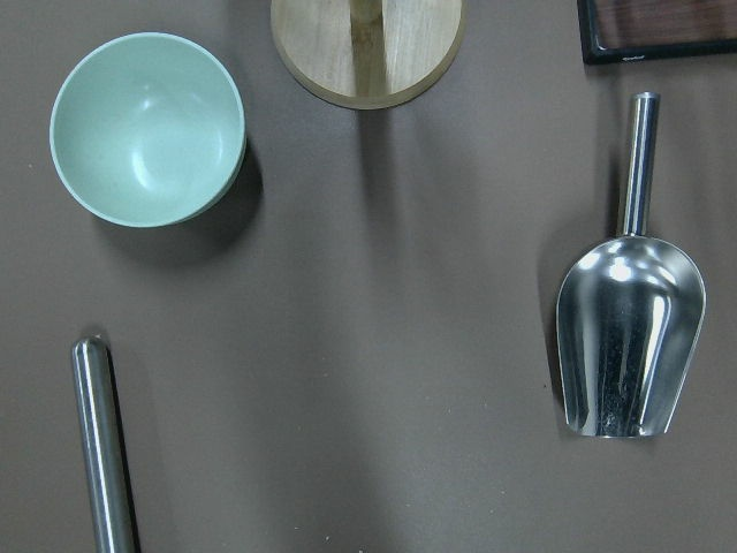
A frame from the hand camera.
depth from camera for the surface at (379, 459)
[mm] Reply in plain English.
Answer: Measured from the camera, the surface at (379, 459) is 394 millimetres away.
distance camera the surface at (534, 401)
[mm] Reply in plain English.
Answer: The surface at (534, 401) is at a depth of 391 millimetres.
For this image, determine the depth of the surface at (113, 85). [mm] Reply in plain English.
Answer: The camera's distance to the surface at (113, 85) comes out to 383 millimetres.
